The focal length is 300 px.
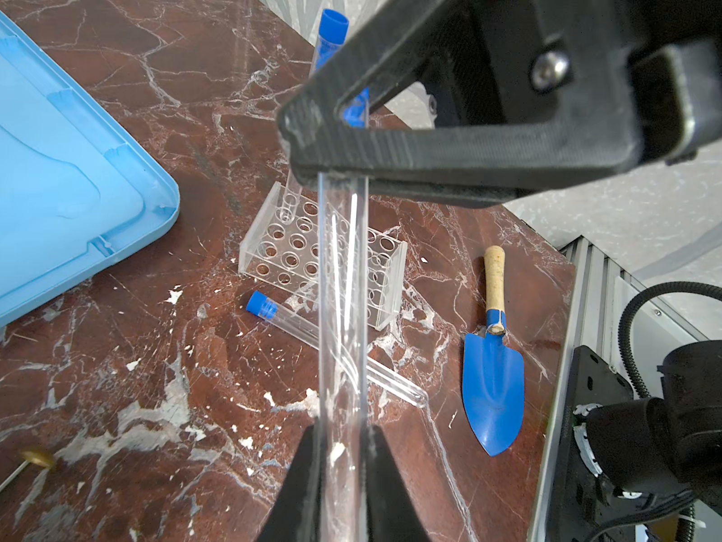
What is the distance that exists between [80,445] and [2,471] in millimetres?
31

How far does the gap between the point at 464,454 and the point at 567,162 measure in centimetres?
24.2

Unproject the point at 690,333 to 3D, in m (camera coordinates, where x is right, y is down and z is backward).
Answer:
(0.492, 0.087, -0.483)

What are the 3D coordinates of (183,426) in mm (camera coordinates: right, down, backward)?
(-111, 91, -184)

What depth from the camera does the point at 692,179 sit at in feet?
1.338

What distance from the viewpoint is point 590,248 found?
500 mm

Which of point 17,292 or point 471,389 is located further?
point 471,389

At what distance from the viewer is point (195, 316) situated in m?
0.219

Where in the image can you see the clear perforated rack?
[321,249]

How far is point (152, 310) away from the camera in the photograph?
20.9 cm

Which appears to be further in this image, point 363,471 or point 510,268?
point 510,268

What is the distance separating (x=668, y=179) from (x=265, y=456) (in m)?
0.561

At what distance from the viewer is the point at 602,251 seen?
50.9 centimetres

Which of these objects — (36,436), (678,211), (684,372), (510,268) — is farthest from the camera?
(678,211)

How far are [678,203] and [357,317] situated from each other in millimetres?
547

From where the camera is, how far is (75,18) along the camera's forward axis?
1.034ft

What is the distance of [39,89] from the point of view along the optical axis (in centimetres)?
25.0

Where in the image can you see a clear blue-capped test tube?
(342,305)

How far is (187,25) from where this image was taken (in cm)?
38.8
